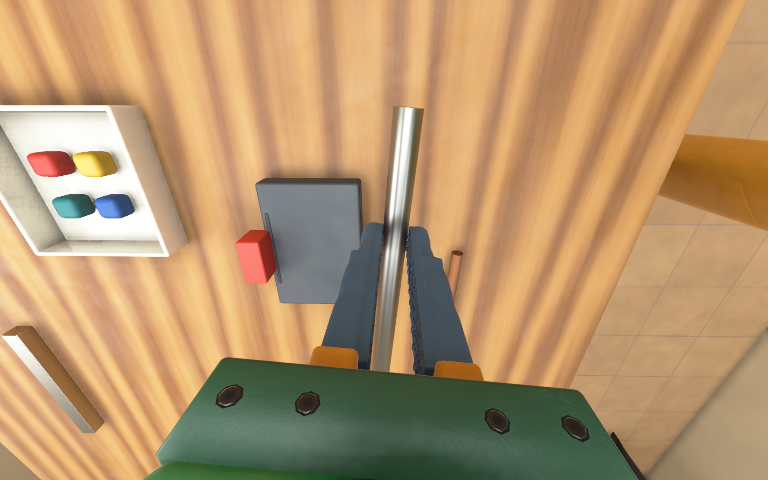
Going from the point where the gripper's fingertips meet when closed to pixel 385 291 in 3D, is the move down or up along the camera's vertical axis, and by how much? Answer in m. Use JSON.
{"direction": "down", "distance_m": 0.037}

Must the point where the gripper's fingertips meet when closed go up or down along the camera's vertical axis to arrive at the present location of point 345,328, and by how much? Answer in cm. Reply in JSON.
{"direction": "down", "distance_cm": 2.9}

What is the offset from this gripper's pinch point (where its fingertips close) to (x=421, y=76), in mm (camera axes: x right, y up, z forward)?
(23, 126, 44)

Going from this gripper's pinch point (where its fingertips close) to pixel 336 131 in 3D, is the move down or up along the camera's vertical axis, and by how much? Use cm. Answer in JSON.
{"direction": "up", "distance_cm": 9.1}

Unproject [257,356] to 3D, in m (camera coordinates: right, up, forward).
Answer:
(-0.165, -0.152, 0.352)

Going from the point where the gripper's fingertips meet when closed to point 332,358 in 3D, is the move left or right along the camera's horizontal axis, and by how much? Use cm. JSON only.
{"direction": "left", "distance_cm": 2.0}

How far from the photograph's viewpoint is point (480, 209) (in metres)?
0.26

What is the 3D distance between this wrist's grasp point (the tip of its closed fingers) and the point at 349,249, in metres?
0.10

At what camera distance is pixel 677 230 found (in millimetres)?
1101

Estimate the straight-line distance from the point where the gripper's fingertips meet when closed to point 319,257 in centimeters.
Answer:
11.6

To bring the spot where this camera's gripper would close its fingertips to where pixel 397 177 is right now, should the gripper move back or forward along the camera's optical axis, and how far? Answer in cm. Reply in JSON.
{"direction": "back", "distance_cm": 2.3}

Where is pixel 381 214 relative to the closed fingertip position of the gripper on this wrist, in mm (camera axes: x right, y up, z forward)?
(-9, 23, 95)

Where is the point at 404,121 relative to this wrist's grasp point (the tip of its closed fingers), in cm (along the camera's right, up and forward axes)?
(0.3, 5.6, -3.7)

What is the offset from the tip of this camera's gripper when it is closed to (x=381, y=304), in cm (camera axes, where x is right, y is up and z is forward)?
(-0.9, -4.7, 2.0)

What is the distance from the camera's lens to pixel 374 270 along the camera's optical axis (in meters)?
0.12

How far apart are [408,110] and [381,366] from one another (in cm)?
18.6

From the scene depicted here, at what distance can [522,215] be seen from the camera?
0.26 metres

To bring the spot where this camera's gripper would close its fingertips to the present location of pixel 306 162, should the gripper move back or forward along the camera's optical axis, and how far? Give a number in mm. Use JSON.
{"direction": "forward", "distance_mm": 74}
